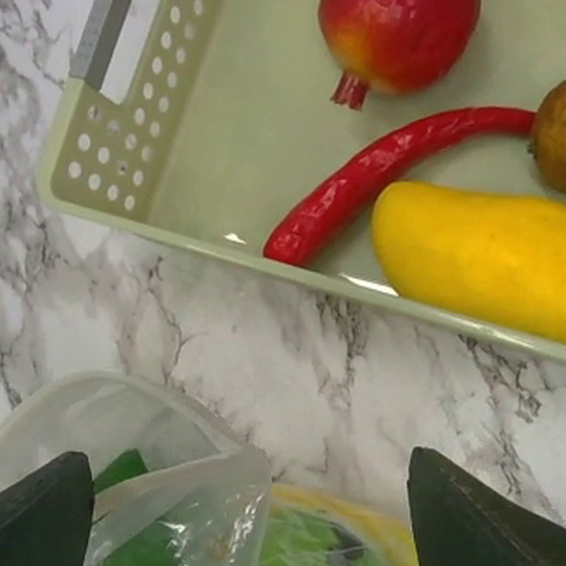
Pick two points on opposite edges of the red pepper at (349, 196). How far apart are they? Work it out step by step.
Actual size ≈ 13.1 cm
Edges: (265, 245), (505, 107)
Size in pixels = √((505 - 265)² + (245 - 107)²) = 277 px
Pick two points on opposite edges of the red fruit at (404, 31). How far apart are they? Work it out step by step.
Actual size ≈ 6.9 cm
Edges: (322, 31), (473, 31)
Size in pixels = 473 - 322 = 151 px
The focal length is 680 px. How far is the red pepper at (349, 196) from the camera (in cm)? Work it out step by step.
Depth = focal length × actual size / size in pixels = 680 × 13.1 / 277 = 32.2 cm
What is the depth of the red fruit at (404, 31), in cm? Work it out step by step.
Depth = focal length × actual size / size in pixels = 680 × 6.9 / 151 = 31.1 cm
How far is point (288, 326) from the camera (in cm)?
36.8
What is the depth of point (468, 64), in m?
0.344
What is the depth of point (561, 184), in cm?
29.9
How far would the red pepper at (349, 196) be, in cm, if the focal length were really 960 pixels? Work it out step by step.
Depth = focal length × actual size / size in pixels = 960 × 13.1 / 277 = 45.4 cm
